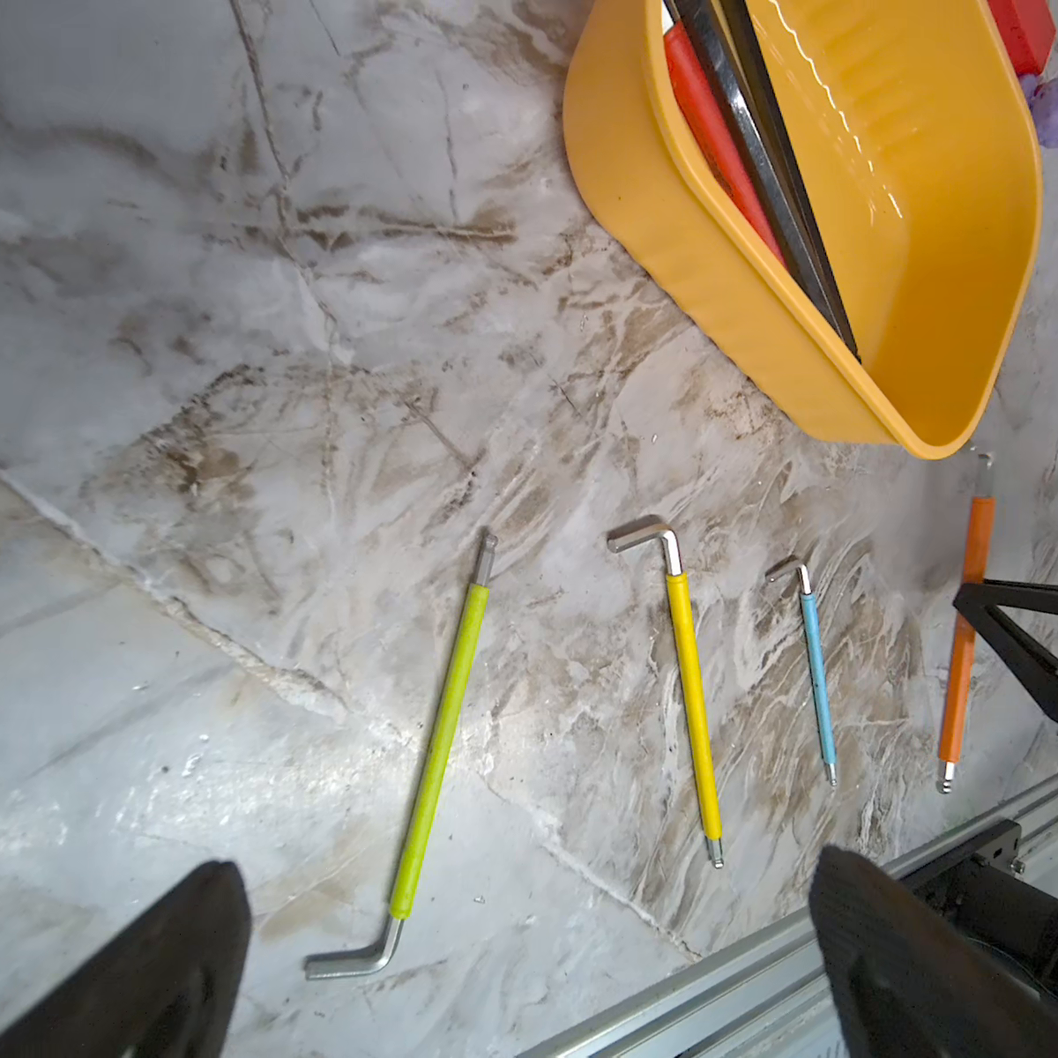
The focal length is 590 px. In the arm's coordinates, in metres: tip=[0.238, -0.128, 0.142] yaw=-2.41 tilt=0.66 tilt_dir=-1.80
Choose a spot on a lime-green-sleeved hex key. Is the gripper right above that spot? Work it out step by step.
Lime-green-sleeved hex key: pixel (338, 964)
Spot straight below the gripper: (329, 670)
Error right in the picture ≈ -0.001 m
Error up in the picture ≈ -0.104 m
Picture right, in the arm's axes = (cos(yaw), sin(yaw)) = (cos(-2.41), sin(-2.41)) = (-0.744, -0.668)
Picture up, in the arm's axes = (-sin(yaw), cos(yaw)) = (0.668, -0.744)
Move = error right × picture right + error up × picture up = -0.001 × (-0.744, -0.668) + (-0.104) × (0.668, -0.744) = (-0.069, 0.078) m
New position = tip + move = (0.238, -0.128) + (-0.069, 0.078) = (0.169, -0.050) m
Distance to move = √((-0.069)² + 0.078²) = 0.104 m
Lined up (within 0.02 m)? 0.104 ≥ 0.02, so no
